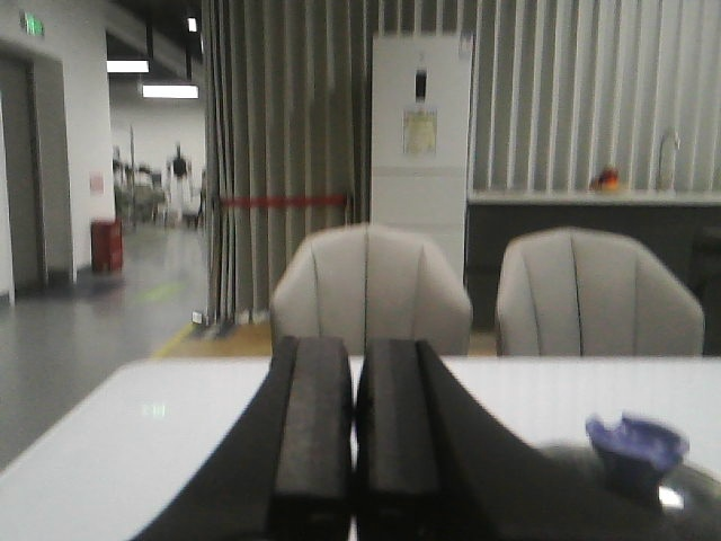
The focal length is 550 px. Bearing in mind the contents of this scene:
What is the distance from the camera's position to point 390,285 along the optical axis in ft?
4.369

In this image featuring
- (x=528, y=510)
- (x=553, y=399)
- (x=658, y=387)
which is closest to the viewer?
(x=528, y=510)

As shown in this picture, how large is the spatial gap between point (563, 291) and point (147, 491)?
3.454ft

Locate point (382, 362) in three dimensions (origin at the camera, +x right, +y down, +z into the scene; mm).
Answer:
(4, 22, 105)

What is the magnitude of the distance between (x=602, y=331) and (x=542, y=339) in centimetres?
14.3

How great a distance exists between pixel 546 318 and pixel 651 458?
0.995m

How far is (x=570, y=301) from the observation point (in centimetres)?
131.7

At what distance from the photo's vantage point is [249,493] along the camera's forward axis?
2.64 inches

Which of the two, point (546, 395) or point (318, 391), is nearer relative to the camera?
point (318, 391)

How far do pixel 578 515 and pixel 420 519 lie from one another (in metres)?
0.022

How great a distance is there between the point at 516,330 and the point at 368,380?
118.0cm

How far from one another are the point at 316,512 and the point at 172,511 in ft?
0.060

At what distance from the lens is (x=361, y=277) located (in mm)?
1346

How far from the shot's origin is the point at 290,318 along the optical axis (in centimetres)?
123.0

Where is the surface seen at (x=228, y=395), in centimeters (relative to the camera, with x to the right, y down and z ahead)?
(-18.2, 20.4, 75.6)

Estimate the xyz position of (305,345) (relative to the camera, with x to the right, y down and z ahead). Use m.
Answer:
(-0.011, 0.019, 0.107)

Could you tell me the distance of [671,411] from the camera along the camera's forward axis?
71.1cm

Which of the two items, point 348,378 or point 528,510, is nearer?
point 528,510

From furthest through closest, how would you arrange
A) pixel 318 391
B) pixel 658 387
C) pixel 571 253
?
pixel 571 253
pixel 658 387
pixel 318 391

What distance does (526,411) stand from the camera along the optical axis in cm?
70.6

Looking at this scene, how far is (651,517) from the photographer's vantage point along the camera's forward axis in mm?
66

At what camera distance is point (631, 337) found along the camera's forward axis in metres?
1.275
